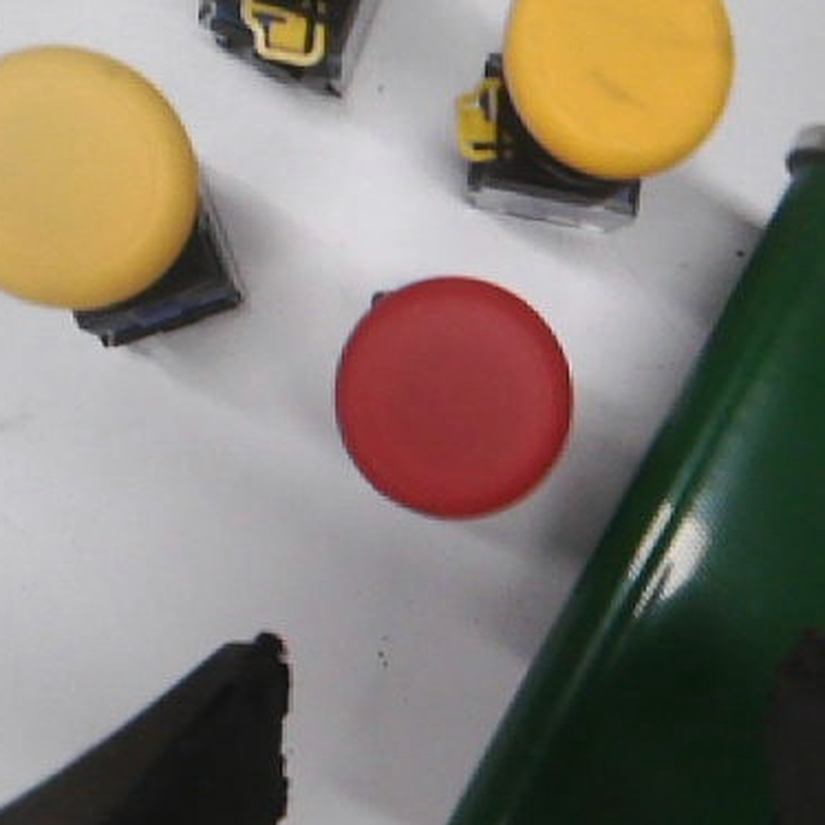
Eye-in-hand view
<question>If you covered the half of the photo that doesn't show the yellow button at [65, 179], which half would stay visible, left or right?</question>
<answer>left</answer>
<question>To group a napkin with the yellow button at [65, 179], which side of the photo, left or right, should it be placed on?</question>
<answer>left</answer>
